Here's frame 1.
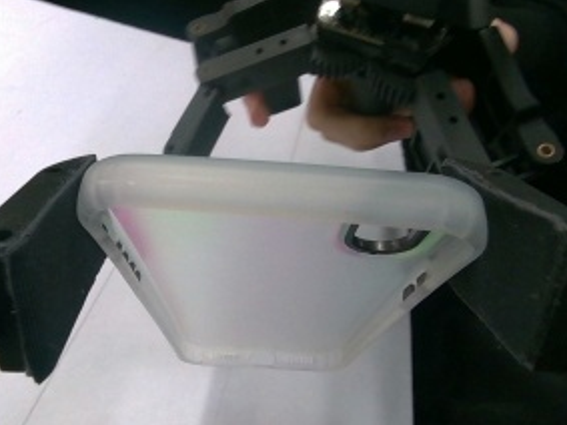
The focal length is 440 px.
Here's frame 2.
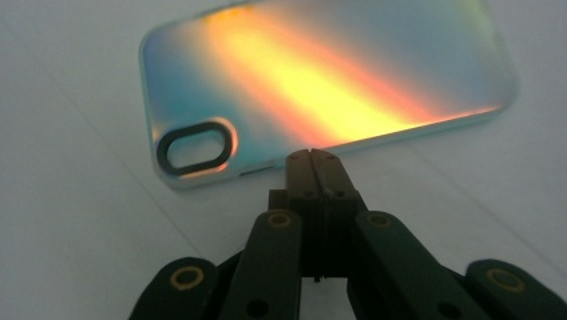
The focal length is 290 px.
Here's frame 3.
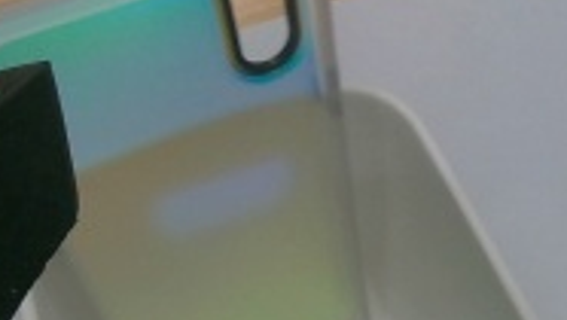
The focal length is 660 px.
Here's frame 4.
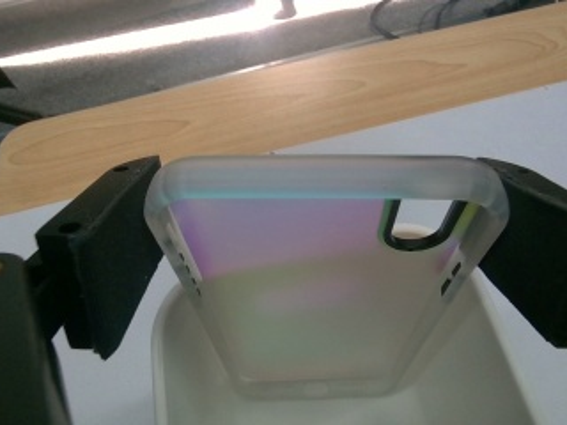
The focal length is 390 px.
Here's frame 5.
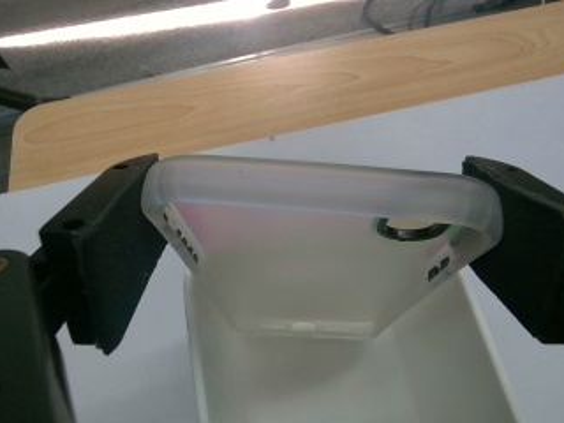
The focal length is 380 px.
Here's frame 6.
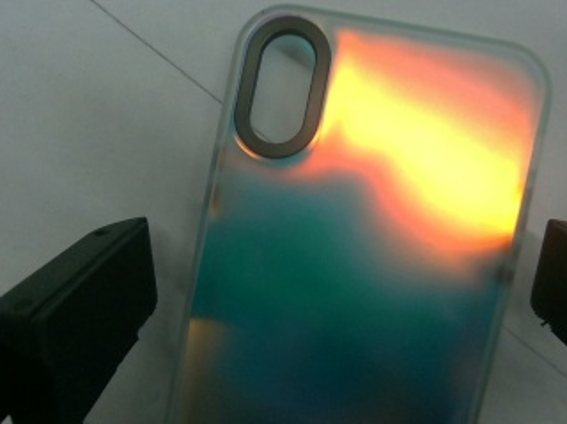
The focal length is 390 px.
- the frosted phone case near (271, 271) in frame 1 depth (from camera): 10 cm
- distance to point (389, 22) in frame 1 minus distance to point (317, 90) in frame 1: -6 cm
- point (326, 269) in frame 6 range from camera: 8 cm
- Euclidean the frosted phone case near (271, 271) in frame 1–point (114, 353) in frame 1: 18 cm
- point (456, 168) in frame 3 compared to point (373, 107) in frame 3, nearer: Point (373, 107) in frame 3
